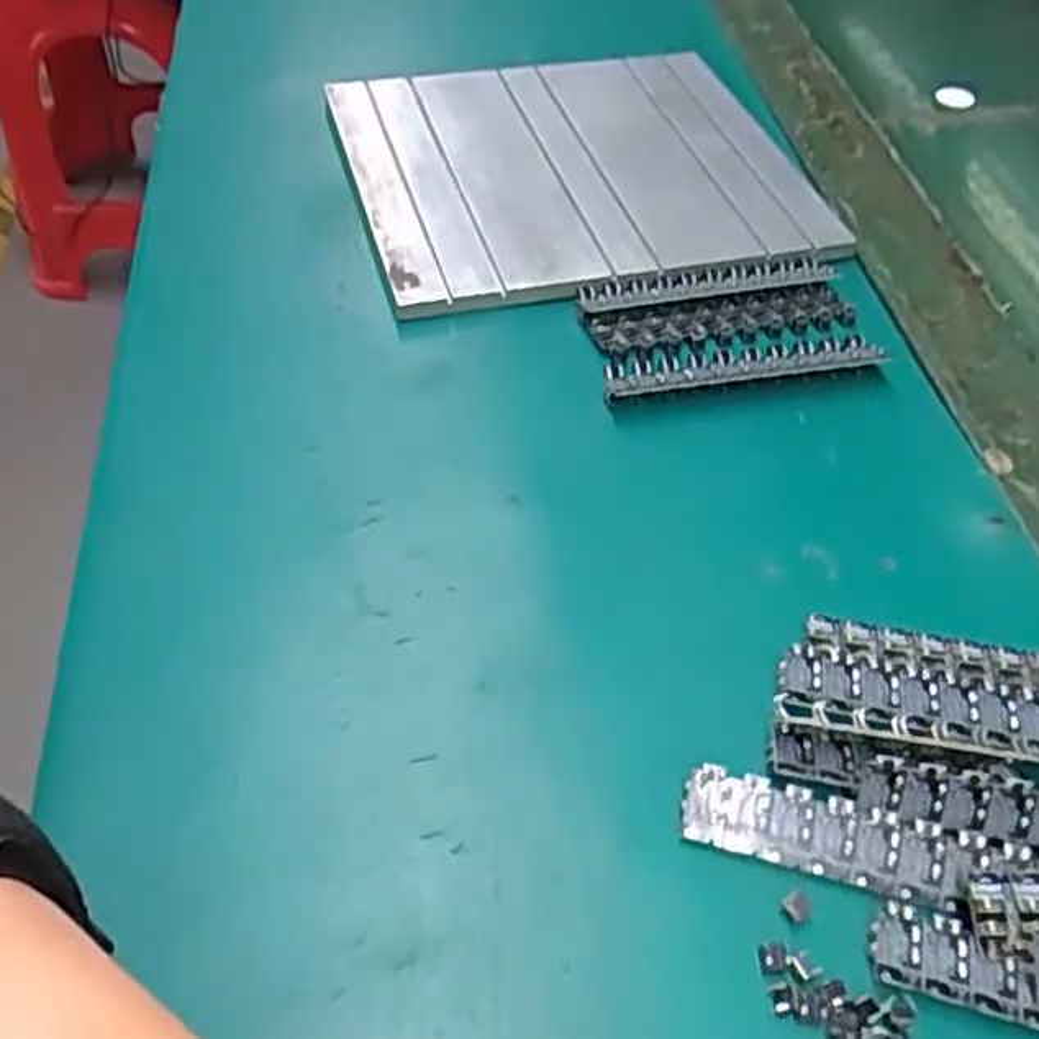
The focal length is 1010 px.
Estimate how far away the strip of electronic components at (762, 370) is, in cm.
38.5
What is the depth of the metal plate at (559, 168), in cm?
46.4
